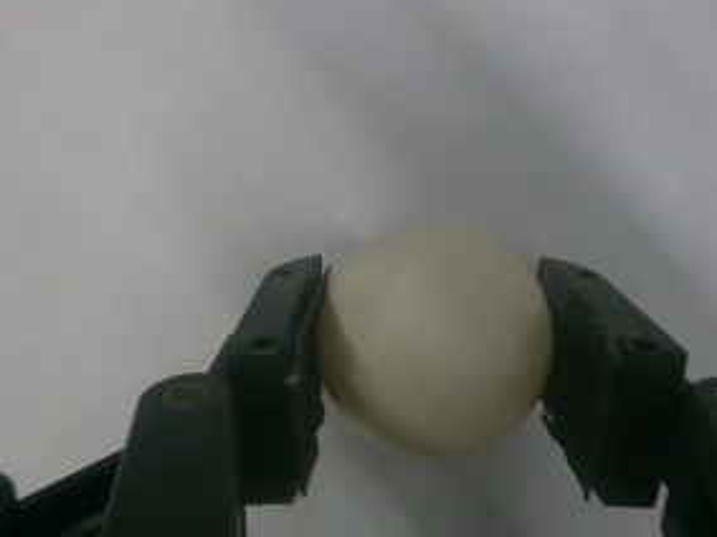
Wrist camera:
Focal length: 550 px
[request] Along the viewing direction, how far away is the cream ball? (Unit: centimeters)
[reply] Approximately 7.2 cm.
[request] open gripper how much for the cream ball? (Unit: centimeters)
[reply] Approximately 3.3 cm.
